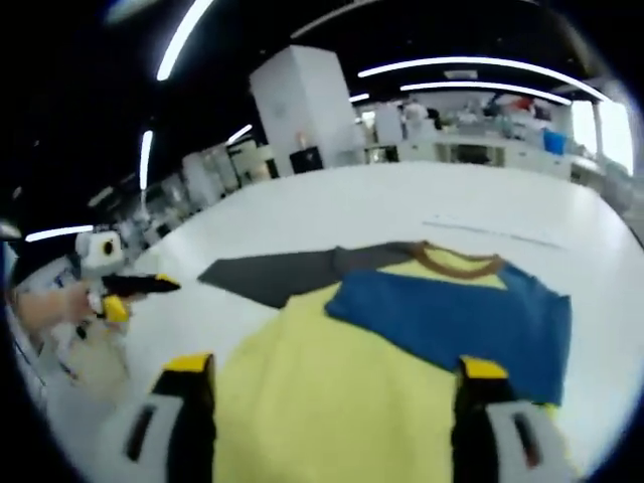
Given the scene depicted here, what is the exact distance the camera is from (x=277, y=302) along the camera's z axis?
28.8 cm

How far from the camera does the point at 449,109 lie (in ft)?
13.237

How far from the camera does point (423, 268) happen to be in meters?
0.265

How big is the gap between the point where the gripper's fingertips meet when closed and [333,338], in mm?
89

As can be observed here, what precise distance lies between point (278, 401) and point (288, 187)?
3.314ft

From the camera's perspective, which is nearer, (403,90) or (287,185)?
(287,185)

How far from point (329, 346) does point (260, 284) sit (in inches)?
7.27

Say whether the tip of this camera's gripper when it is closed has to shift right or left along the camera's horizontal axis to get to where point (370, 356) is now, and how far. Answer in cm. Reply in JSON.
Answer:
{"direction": "right", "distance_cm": 2.6}

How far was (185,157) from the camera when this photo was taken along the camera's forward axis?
12.400 feet

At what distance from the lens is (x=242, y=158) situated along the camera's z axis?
460.4 cm

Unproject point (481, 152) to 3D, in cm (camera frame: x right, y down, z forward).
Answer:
(213.3, -151.5, 214.6)

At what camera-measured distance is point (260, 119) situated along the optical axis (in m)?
2.605

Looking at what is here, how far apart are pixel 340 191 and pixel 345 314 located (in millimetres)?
535

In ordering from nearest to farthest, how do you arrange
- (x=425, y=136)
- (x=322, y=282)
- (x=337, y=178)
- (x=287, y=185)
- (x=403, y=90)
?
1. (x=322, y=282)
2. (x=337, y=178)
3. (x=287, y=185)
4. (x=425, y=136)
5. (x=403, y=90)

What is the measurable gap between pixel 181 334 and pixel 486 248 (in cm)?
51.5

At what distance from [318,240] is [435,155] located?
2145 mm

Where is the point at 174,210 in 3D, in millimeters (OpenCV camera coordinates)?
(-3684, -1141, 3881)

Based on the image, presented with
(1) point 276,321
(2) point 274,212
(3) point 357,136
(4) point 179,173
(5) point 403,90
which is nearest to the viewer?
(1) point 276,321

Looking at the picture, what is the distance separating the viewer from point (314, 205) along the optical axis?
0.621m

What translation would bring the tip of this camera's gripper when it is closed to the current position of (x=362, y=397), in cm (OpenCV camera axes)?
(1.5, 6.2, 2.1)

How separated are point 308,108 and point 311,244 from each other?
8.380 ft

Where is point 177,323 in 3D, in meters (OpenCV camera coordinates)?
(-0.282, 0.119, 0.301)

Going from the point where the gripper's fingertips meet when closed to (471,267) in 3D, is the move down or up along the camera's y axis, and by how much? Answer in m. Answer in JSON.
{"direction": "up", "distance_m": 0.045}

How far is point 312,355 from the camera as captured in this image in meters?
0.198

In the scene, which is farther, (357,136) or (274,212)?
(357,136)

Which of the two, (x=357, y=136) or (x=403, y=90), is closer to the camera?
(x=357, y=136)

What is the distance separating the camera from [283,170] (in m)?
2.926
